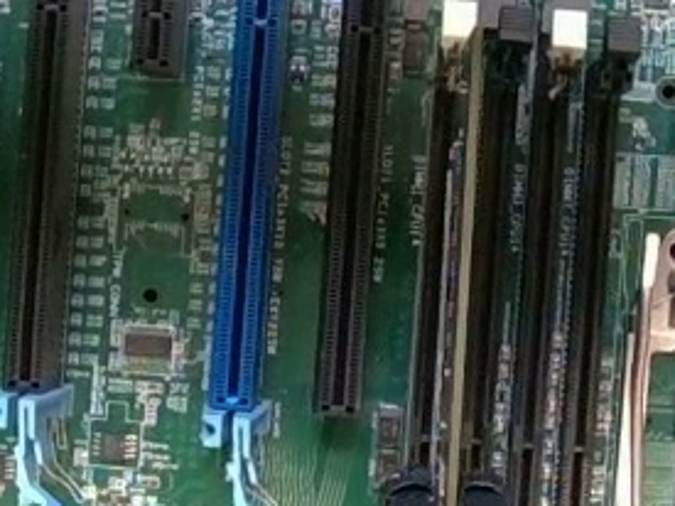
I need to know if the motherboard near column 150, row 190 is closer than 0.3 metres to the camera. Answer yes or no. Yes
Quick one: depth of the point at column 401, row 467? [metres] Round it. Around 0.20 metres
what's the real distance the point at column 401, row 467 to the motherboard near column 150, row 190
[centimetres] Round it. Around 8 centimetres
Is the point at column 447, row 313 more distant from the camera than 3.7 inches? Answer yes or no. Yes
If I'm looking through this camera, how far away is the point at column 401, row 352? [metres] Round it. Around 0.20 metres
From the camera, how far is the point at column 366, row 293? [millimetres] Around 195 millimetres
